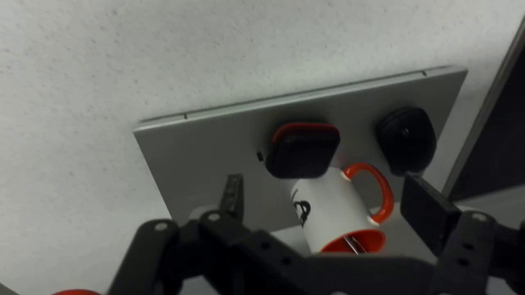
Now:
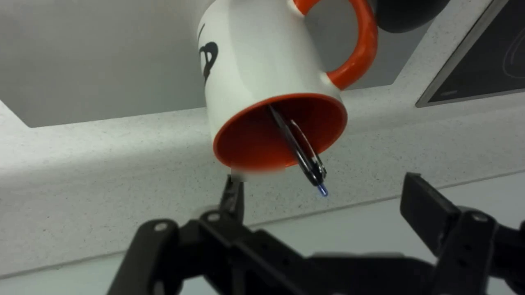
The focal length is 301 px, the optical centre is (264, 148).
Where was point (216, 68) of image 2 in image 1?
[310, 216]
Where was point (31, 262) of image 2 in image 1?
out of view
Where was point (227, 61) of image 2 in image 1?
[316, 212]
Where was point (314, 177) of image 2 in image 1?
hidden
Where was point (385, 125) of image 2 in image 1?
hidden
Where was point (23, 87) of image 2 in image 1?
hidden
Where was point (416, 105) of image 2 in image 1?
hidden
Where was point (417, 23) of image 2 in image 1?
[416, 171]
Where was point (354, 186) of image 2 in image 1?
hidden
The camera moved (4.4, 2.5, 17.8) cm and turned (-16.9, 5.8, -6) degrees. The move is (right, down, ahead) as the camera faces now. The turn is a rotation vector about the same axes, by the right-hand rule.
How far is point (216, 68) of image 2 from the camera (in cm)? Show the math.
In image 1: (310, 216)
Lens distortion: small
Without the rotation = (310, 216) rotated by (16.9, -5.8, 6) degrees = (276, 129)
Parallax in y = 129 - 68 = 61 px
Pixels from centre = 129 - 148 = -19 px
Depth = (focal length · move down - pixels from centre · move ahead) / parallax = (301 · 2.5 - (-19) · 17.8) / 61 = (752.5 - (-338.2)) / 61 = 1090.7 / 61 = 17.9 cm
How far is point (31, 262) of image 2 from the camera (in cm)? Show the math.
In image 1: out of view, so can't triangulate
Depth ≈ 35.0 cm
